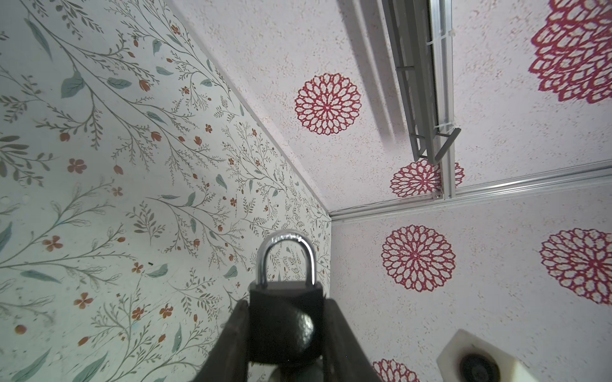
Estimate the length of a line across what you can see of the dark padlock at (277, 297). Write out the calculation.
True size ≈ 3.1 cm
Edges: (250, 297), (323, 297)
Size in the image = 323 − 250 = 73 px
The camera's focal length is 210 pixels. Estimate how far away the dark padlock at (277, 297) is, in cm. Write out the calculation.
Distance = focal length × true size / size in the image = 210 × 3.1 / 73 = 8.9 cm
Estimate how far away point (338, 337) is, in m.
0.069
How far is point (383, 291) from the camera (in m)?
0.696
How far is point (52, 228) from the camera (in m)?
0.215
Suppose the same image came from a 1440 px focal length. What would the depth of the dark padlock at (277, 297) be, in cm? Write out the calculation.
Distance = focal length × true size / size in the image = 1440 × 3.1 / 73 = 61.2 cm
